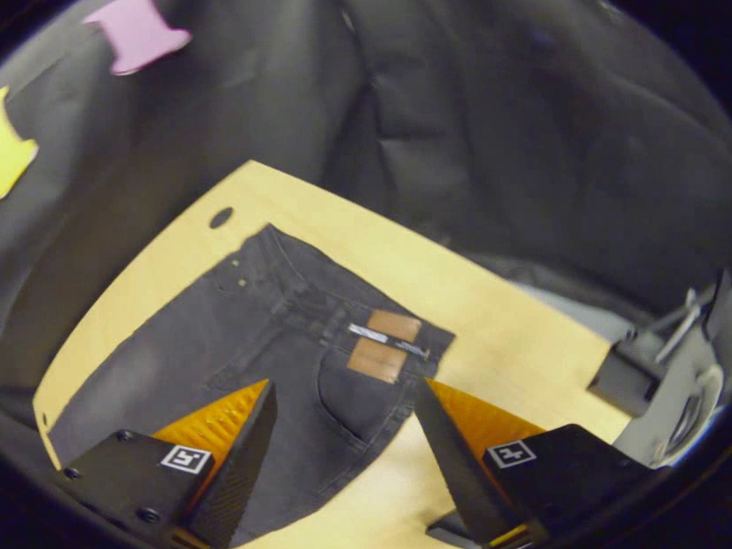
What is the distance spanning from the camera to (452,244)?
1048 mm

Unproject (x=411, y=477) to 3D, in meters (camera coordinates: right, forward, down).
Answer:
(0.048, 0.199, 0.214)

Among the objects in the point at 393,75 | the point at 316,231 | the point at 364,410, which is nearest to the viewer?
the point at 364,410

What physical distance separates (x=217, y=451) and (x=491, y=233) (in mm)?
1008

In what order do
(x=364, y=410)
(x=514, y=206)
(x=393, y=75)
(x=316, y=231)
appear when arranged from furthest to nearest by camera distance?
(x=514, y=206) → (x=393, y=75) → (x=316, y=231) → (x=364, y=410)

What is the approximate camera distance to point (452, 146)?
720 mm

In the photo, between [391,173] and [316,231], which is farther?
[391,173]

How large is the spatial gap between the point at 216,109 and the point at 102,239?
0.388 metres

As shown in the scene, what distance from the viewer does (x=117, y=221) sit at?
1.275 ft

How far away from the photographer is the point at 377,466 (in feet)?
0.691

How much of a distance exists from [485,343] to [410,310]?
8.8cm

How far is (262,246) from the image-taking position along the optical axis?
379mm

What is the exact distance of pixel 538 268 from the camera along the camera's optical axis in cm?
92.6

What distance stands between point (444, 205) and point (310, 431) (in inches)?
34.01

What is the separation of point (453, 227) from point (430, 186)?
200mm

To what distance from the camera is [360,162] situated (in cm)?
78.8

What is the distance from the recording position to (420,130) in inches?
28.23

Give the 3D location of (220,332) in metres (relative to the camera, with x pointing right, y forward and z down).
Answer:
(-0.182, 0.319, 0.084)

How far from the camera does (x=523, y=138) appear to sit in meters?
0.584

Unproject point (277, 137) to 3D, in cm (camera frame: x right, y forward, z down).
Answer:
(-20.3, 57.6, -36.9)

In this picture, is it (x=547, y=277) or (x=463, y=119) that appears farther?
(x=547, y=277)

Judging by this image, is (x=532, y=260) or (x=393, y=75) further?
(x=532, y=260)

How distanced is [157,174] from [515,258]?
3.654 feet
